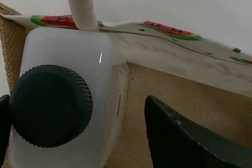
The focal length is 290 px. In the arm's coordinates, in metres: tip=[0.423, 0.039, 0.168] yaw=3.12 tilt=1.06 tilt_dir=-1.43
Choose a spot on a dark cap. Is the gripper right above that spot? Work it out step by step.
Dark cap: pixel (63, 102)
Spot straight below the gripper: (77, 100)
Error right in the image ≈ 0.002 m
Error up in the image ≈ -0.002 m
Image right, in the arm's axes = (cos(yaw), sin(yaw)) = (cos(3.12), sin(3.12)) = (-1.000, 0.022)
Image up, in the arm's axes = (-sin(yaw), cos(yaw)) = (-0.022, -1.000)
Move = error right · image right + error up · image up = 0.002 · (-1.000, 0.022) + (-0.002) · (-0.022, -1.000) = (-0.002, 0.002) m
New position = tip + move = (0.423, 0.039) + (-0.002, 0.002) = (0.421, 0.041) m
Length of the move = √((-0.002)² + 0.002²) = 0.003 m
Lined up (within 0.02 m)? 0.003 < 0.02, so yes
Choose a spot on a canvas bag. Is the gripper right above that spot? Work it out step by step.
Canvas bag: pixel (202, 102)
Spot straight below the gripper: (77, 100)
Error right in the image ≈ 0.079 m
Error up in the image ≈ 0.003 m
Image right, in the arm's axes = (cos(yaw), sin(yaw)) = (cos(3.12), sin(3.12)) = (-1.000, 0.022)
Image up, in the arm's axes = (-sin(yaw), cos(yaw)) = (-0.022, -1.000)
Move = error right · image right + error up · image up = 0.079 · (-1.000, 0.022) + 0.003 · (-0.022, -1.000) = (-0.079, -0.001) m
New position = tip + move = (0.423, 0.039) + (-0.079, -0.001) = (0.344, 0.038) m
Length of the move = √((-0.079)² + (-0.001)²) = 0.079 m
Lined up (within 0.02 m)? 0.079 ≥ 0.02, so no
